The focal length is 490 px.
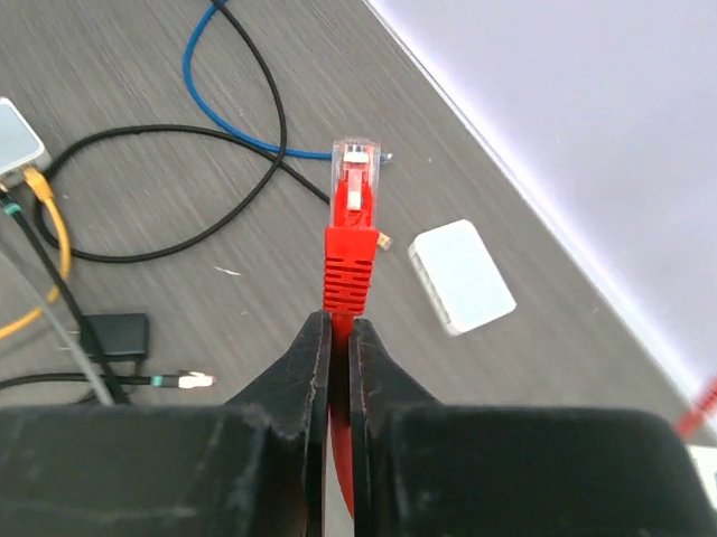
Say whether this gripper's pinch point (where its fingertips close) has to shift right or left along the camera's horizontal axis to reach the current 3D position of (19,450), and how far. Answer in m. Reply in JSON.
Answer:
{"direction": "left", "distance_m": 0.018}

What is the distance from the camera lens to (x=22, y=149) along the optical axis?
414 mm

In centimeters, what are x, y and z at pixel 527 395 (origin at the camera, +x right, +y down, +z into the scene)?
(16.4, 12.3, 47.1)

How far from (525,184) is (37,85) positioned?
0.522 m

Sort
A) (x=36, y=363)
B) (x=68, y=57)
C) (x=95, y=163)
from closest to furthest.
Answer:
(x=36, y=363) < (x=95, y=163) < (x=68, y=57)

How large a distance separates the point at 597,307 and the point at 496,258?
0.410 ft

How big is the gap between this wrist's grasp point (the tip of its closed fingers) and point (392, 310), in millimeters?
322

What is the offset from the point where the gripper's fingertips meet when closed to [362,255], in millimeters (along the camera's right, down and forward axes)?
(6, -21, -30)

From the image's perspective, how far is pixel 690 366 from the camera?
0.514 m

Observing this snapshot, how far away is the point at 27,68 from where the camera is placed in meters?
0.467

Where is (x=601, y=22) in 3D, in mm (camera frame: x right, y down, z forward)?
(211, -214, 422)

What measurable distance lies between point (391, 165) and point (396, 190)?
3.2 cm

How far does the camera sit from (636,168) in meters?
0.460

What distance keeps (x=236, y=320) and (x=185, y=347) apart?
0.160 ft

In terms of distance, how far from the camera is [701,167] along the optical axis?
0.414 m

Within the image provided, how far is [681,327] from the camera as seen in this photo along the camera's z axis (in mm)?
504

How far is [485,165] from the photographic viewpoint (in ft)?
1.850

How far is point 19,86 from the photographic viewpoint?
0.459 meters

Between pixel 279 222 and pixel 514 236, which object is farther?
pixel 514 236

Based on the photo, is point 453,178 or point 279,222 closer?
point 279,222

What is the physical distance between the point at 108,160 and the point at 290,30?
0.263 m

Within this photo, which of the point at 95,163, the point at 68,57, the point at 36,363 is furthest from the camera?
the point at 68,57

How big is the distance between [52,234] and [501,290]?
417 mm

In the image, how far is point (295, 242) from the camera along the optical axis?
1.542ft

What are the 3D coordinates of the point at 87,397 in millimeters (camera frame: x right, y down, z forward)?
(-211, 101, 371)

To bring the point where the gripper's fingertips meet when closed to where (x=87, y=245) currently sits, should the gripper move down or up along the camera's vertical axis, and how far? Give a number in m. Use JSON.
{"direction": "up", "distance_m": 0.038}

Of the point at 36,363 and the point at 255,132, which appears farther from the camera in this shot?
the point at 255,132
